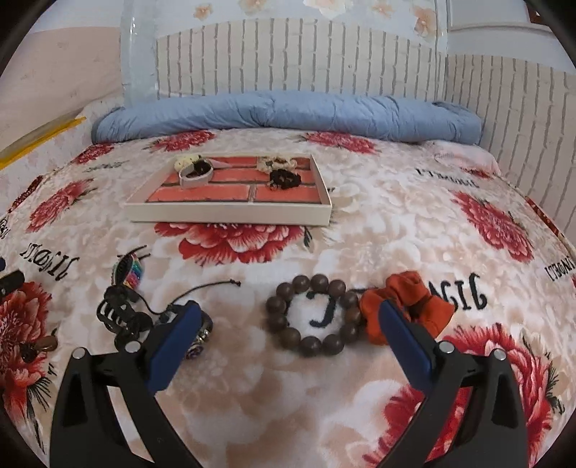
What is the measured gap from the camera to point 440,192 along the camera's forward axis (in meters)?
0.44

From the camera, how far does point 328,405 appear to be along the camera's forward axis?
130 millimetres

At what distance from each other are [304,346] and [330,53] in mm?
1351

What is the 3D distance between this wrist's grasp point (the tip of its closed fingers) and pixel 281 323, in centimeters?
6.8

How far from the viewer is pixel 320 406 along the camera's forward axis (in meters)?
0.13

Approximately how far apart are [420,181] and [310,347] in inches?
19.70

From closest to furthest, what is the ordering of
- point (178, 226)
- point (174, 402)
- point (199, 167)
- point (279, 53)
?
1. point (174, 402)
2. point (178, 226)
3. point (199, 167)
4. point (279, 53)

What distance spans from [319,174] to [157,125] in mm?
831

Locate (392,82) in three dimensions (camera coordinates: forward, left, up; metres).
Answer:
(0.980, -0.620, 0.912)

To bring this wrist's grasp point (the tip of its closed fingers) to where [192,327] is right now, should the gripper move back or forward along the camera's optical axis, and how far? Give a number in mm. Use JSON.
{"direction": "back", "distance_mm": 35}

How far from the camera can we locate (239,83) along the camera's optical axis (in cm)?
103.4

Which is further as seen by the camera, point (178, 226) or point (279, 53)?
point (279, 53)

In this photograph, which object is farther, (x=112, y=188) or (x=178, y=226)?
(x=112, y=188)

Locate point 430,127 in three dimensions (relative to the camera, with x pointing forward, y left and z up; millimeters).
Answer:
(708, -595, 453)

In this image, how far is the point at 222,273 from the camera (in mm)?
241

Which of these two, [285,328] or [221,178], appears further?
[221,178]

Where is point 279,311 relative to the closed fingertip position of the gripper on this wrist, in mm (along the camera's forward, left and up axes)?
(70, 10, -34)

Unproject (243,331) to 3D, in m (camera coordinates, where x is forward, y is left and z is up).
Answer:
(0.186, 0.041, -0.086)

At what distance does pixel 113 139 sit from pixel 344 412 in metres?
1.32

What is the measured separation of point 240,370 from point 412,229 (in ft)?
1.02

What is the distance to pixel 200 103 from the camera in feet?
2.57

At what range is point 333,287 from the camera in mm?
221

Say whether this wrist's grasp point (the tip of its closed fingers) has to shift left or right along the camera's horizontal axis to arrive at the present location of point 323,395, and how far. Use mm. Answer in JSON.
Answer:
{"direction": "right", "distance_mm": 26}

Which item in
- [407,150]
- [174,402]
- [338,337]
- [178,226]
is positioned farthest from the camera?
[407,150]

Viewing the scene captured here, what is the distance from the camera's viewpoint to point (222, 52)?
2.945ft

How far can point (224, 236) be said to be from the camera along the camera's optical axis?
29.5 centimetres

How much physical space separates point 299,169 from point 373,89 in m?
1.01
